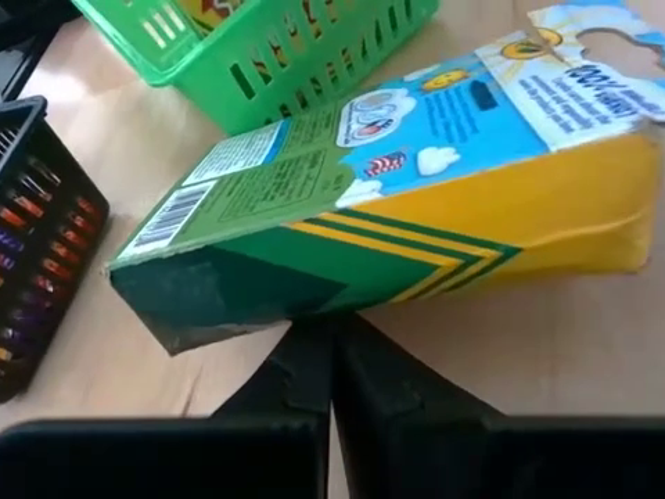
### what is distance of the tilted crayon box at x=402, y=208 to the camera
Options: 1.8 in | 3.9 in | 5.7 in | 2.6 in
2.6 in

### Point x=502, y=363 vs the green basket at x=265, y=50: is the first one farther from the camera?
Options: Yes | No
No

### When you look at this photo, can you tell me which of the two, point x=353, y=315 or point x=388, y=27, is positioned farther away from the camera that took it?
Options: point x=388, y=27 | point x=353, y=315
point x=388, y=27

